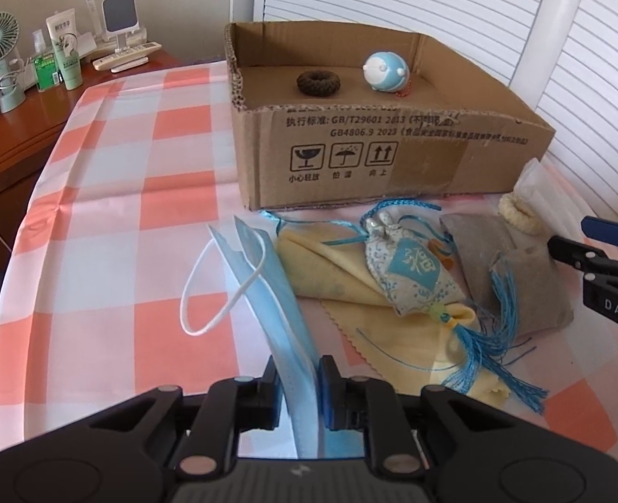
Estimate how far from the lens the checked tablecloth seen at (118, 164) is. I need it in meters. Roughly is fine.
0.25 m.

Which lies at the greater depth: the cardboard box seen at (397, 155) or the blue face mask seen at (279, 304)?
The cardboard box.

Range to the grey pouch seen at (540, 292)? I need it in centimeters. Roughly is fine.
19 cm.

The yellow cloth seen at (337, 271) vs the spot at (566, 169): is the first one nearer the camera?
Yes.

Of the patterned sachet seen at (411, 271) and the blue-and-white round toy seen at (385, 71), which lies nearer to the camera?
The patterned sachet.

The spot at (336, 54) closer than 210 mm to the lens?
No.

